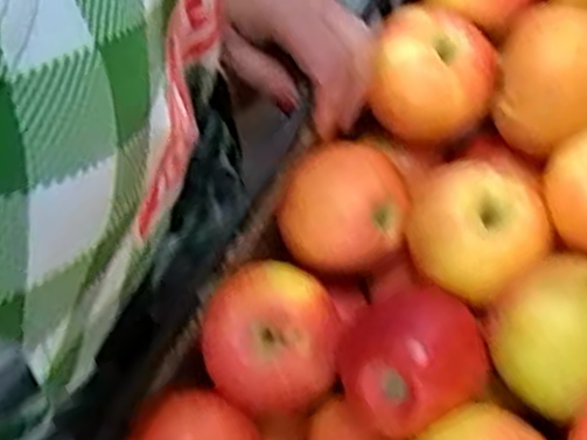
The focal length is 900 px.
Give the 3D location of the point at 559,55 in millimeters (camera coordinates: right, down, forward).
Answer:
(129, -80, 433)

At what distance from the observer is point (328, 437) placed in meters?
0.47

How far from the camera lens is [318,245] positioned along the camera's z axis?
450 mm

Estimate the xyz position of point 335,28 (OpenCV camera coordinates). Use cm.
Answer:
(2.1, -9.8, 45.0)

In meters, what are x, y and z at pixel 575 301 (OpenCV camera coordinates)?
(0.122, 0.034, 0.395)

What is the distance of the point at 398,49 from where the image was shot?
0.47m

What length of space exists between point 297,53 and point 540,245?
14.9 cm

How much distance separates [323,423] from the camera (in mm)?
468

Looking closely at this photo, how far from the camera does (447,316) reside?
1.381 ft

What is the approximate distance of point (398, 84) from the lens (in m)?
0.47

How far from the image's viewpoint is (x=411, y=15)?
0.47m

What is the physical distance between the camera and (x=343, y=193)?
17.55 inches

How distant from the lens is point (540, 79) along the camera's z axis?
0.44 meters
